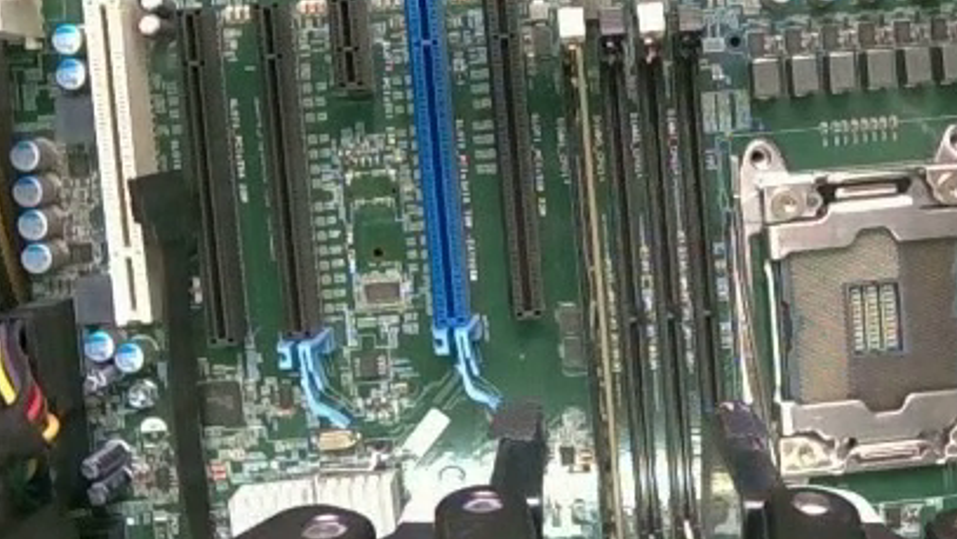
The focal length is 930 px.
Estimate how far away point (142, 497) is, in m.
0.254
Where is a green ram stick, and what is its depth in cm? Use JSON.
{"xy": [596, 274], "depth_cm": 23.5}
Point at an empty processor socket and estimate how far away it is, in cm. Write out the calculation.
Location: (878, 316)
Edges: (863, 170), (889, 466)
Size in the image = √((889 − 863)² + (466 − 170)²) = 297 px
Real size ≈ 8.2 cm
Distance from the camera = focal length × real size / size in the image = 930 × 8.2 / 297 = 25.7 cm
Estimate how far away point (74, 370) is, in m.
0.248
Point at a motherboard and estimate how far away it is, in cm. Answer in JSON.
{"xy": [372, 253], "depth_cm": 25.4}
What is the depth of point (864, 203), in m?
0.253
